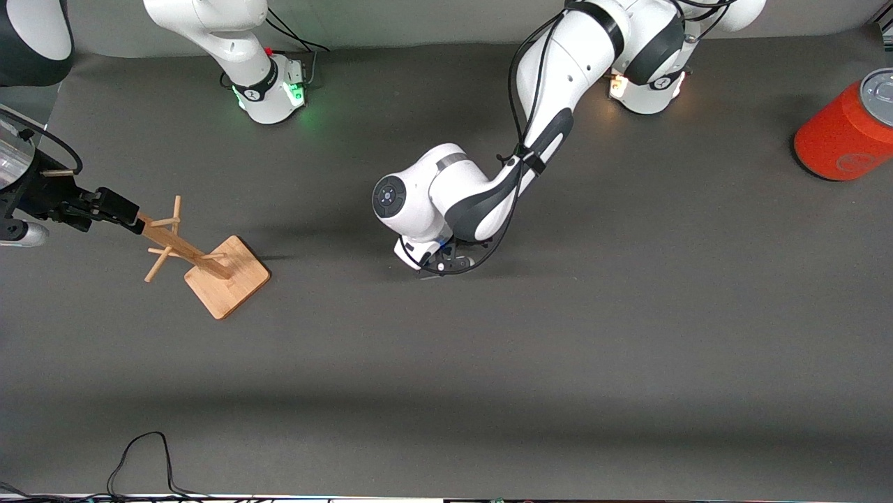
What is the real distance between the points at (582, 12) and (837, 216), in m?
0.907
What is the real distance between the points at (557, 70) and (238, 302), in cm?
86.7
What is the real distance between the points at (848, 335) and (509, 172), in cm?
89.8
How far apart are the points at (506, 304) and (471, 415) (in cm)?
25.7
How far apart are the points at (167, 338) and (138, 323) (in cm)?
9.1
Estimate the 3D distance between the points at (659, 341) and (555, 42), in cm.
69.2
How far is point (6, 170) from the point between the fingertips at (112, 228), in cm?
19.8
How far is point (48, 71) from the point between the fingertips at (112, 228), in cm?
28.4
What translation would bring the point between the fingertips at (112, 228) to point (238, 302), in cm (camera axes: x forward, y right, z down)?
38.3, 1.9, 15.7
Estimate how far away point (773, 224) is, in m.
1.100
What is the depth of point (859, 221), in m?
1.090
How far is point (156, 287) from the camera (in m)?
1.113
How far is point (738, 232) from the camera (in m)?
1.097
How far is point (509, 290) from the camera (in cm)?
107.3
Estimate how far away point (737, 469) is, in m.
0.917
